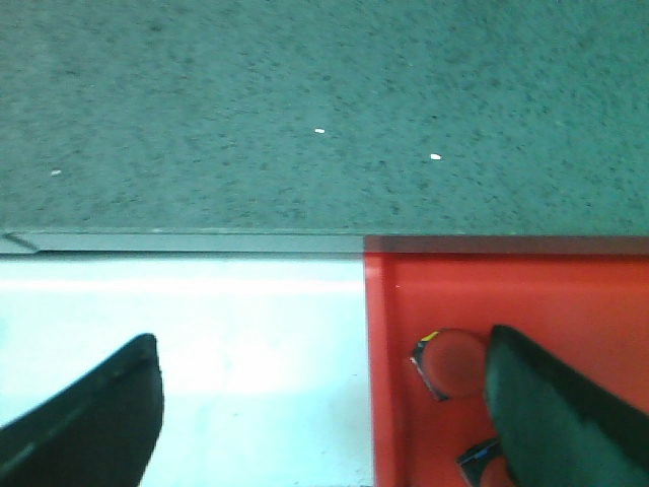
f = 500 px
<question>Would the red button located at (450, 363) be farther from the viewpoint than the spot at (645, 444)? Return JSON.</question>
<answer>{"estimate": true}</answer>
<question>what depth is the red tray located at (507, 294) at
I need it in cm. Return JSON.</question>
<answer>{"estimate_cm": 36.4}</answer>
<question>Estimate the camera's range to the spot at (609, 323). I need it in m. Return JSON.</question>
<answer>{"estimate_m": 0.353}</answer>
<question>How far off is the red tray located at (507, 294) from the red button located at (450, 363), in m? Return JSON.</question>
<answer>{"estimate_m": 0.109}</answer>
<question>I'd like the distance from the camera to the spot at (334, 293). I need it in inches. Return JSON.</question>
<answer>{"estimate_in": 14.7}</answer>
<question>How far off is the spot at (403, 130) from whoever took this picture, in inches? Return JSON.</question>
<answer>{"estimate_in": 12.0}</answer>
